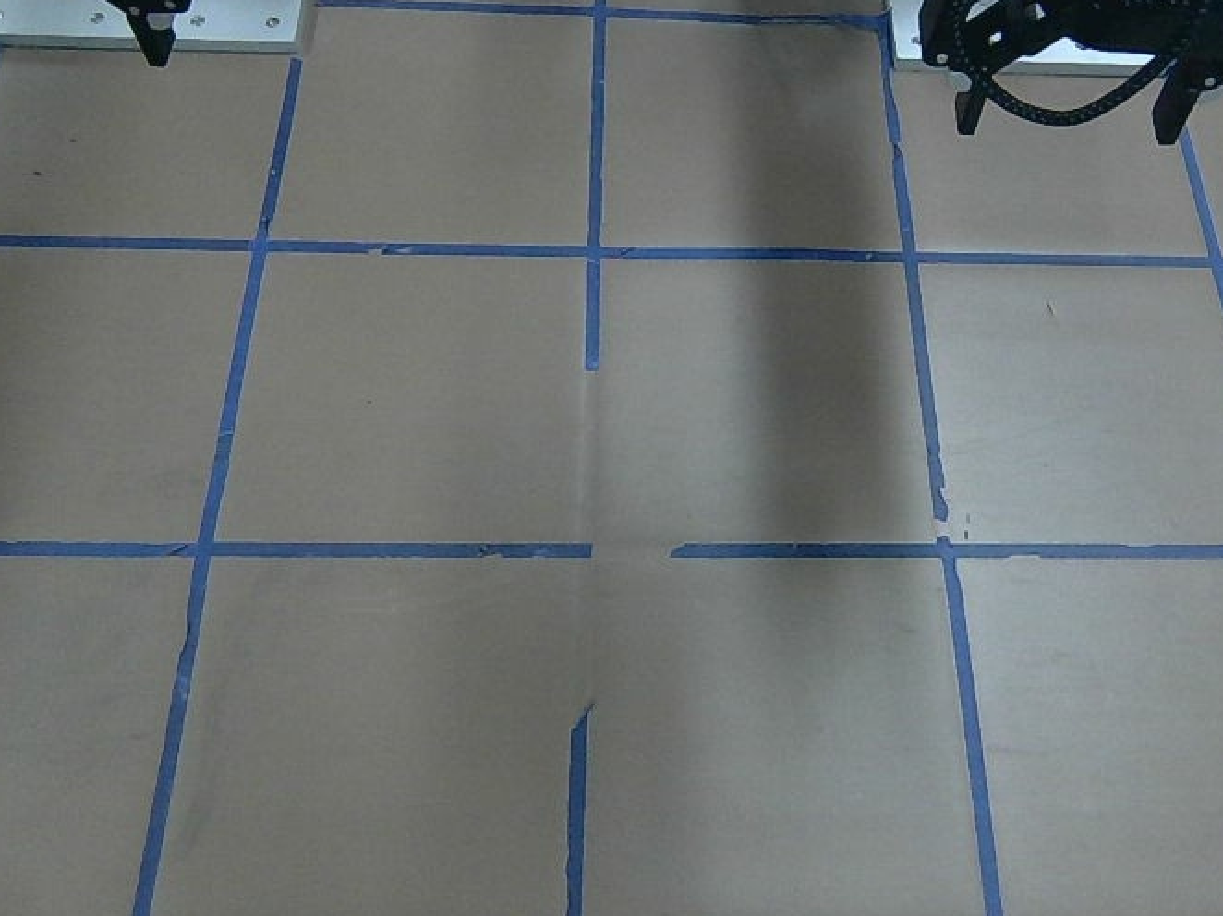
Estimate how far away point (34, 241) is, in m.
0.952
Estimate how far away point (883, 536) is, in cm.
86.9
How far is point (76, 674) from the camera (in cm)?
79.6
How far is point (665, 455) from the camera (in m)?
0.891
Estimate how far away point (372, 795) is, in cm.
77.0
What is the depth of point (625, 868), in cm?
75.5
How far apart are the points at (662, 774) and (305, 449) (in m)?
0.326
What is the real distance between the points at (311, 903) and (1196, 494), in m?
0.631
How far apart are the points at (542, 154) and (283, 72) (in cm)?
22.5
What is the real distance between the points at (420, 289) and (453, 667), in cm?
28.6
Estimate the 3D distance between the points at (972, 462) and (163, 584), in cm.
54.5
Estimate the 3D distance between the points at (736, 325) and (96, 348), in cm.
45.5
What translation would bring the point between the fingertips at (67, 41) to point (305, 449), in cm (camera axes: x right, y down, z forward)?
4.0, 21.6, 25.4
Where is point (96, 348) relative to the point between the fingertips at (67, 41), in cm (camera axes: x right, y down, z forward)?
-11.7, 14.7, 28.5
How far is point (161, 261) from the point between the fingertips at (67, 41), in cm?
34.3
